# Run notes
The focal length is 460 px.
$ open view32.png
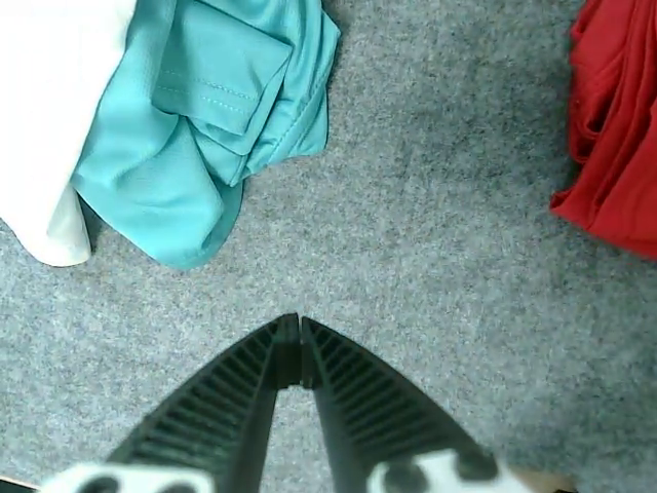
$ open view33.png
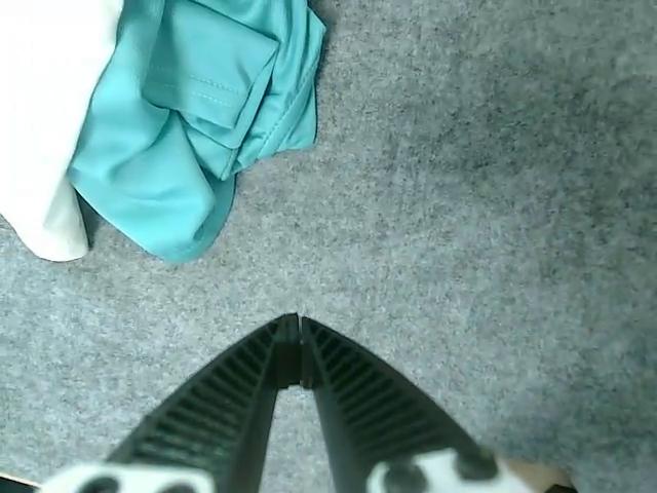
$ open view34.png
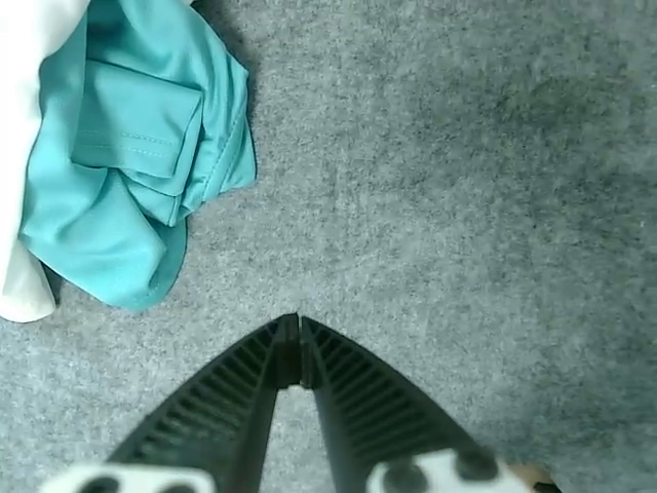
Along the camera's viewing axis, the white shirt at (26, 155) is 192 millimetres out.
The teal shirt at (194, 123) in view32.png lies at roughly 206 millimetres from the camera.
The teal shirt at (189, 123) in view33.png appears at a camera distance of 216 millimetres.
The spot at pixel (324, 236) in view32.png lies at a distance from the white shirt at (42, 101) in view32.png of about 135 millimetres.
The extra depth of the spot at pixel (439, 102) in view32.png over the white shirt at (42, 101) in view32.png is 41 millimetres.
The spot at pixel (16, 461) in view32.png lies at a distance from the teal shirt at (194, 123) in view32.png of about 243 millimetres.
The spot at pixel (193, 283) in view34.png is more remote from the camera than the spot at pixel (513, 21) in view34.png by 38 millimetres.
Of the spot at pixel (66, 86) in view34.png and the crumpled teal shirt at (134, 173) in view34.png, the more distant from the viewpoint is the crumpled teal shirt at (134, 173) in view34.png.
